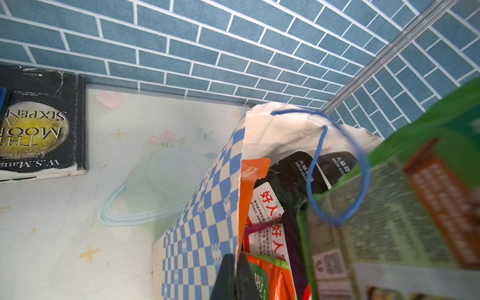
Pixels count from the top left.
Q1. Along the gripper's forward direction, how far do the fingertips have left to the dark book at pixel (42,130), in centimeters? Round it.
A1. 22

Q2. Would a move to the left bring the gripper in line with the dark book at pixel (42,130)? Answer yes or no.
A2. yes

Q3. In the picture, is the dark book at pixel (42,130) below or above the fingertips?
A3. above

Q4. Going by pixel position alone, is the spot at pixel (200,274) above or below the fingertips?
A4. below

